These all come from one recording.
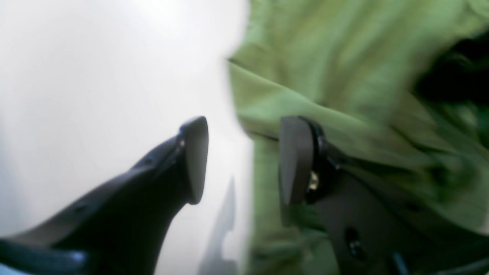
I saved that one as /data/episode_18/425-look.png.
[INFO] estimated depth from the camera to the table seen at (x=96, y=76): 0.229 m
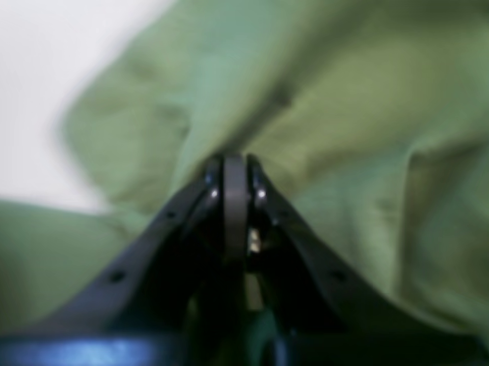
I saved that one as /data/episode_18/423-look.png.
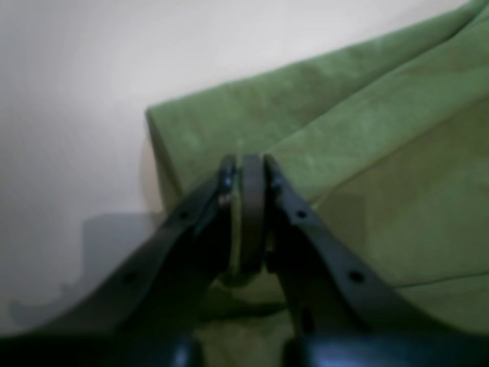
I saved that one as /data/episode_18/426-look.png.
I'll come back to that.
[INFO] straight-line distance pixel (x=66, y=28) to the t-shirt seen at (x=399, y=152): 0.201 m
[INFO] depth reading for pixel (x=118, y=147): 0.167 m
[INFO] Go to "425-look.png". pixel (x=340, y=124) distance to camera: 0.151 m
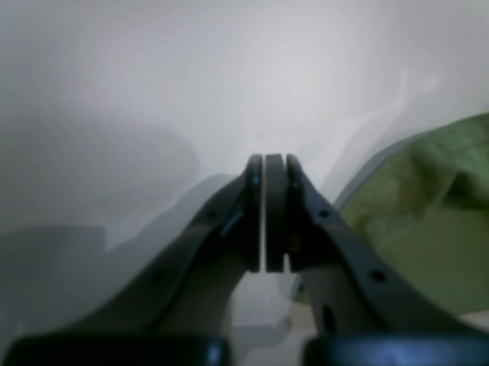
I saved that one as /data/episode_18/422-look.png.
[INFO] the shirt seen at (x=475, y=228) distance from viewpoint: 0.165 m
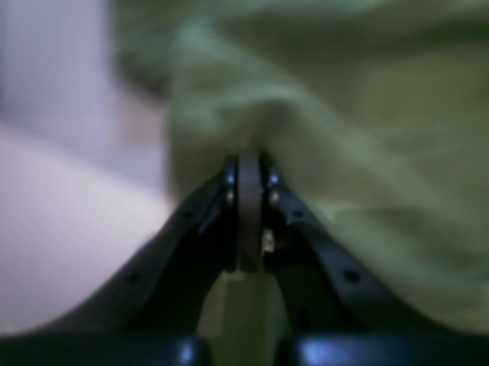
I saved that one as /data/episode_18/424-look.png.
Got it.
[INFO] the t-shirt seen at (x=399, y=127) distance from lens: 0.120 m
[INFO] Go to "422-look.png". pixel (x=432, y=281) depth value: 0.164 m
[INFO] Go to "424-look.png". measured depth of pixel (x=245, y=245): 0.099 m
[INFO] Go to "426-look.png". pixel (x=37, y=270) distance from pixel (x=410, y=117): 0.244 m
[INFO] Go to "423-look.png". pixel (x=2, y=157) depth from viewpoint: 0.117 m
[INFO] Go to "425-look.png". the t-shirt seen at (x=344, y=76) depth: 0.184 m
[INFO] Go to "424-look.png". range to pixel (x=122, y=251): 0.131 m
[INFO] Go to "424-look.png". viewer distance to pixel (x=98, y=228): 0.134 m
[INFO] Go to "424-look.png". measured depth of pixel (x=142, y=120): 0.132 m
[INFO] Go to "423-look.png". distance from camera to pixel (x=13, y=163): 0.117 m
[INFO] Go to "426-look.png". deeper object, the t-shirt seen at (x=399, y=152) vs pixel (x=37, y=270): pixel (x=37, y=270)
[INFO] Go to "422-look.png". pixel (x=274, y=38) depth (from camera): 0.145 m
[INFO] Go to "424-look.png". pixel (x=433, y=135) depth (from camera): 0.117 m
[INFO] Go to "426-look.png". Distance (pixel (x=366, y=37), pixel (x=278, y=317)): 0.165 m
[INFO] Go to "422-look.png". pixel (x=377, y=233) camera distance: 0.152 m
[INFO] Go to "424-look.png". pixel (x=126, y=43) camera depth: 0.132 m
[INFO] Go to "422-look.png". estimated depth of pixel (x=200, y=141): 0.148 m
